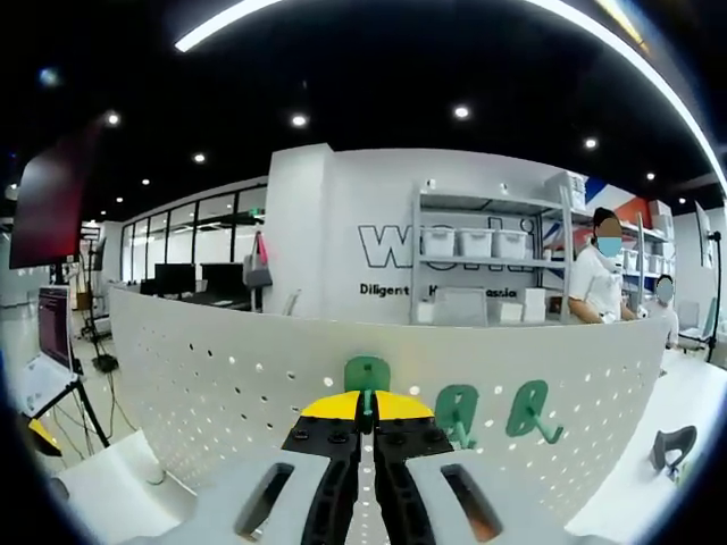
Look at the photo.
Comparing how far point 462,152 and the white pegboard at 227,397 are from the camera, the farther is point 462,152.
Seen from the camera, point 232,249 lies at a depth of 3.40 metres.
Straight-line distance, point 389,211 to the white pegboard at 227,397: 2.54 metres.
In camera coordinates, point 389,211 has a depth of 2.52 metres.
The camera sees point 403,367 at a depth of 0.13 metres.
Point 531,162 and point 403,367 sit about 3.28 metres from each other.
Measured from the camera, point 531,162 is 2.21 metres away.
